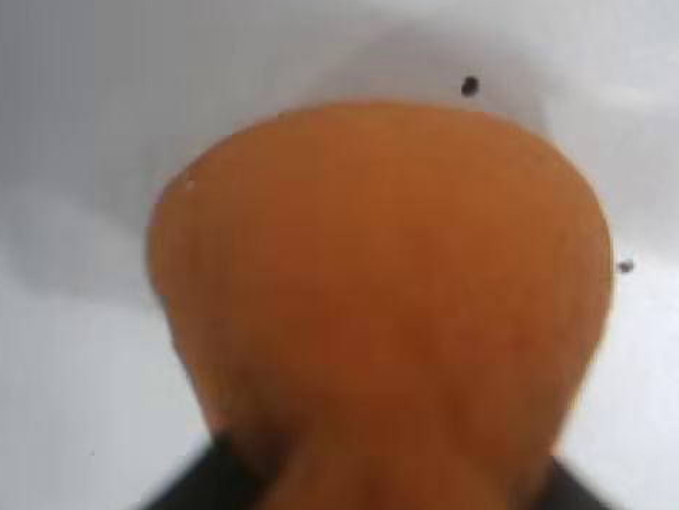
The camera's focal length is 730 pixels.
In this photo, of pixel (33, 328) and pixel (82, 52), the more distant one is pixel (33, 328).
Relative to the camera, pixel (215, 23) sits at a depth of 174 mm.
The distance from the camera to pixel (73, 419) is 225 mm.
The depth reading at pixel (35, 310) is 213 mm.
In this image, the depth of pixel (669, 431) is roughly 202 mm.
